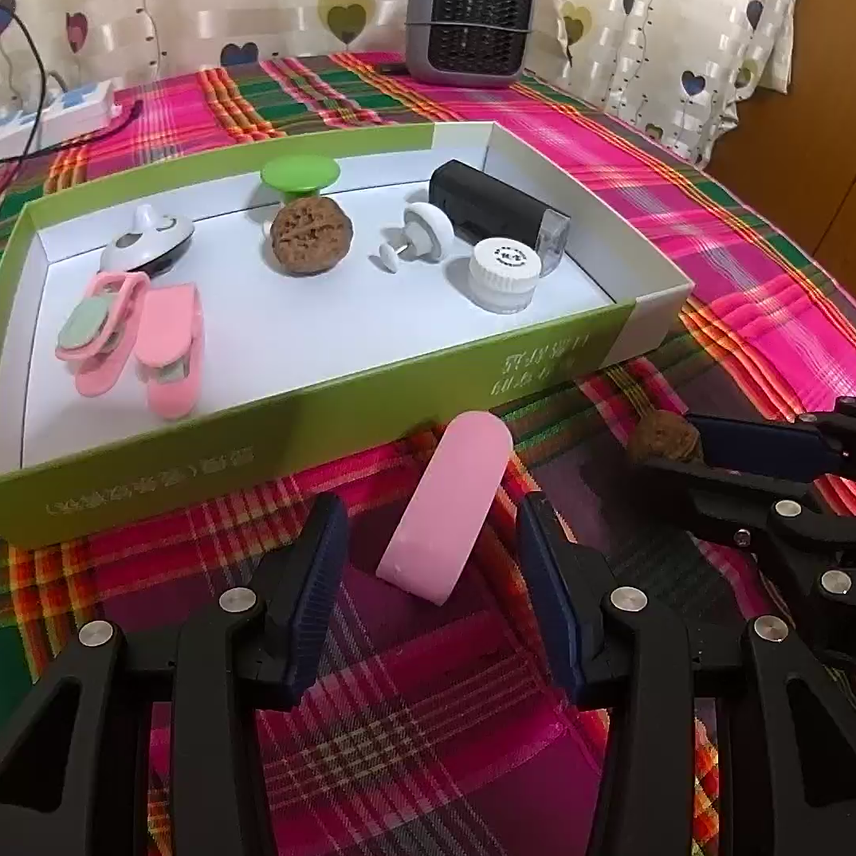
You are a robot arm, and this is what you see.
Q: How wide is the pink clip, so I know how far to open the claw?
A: 18 millimetres wide.
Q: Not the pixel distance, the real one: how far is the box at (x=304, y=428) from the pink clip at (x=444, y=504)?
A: Straight line: 38 millimetres.
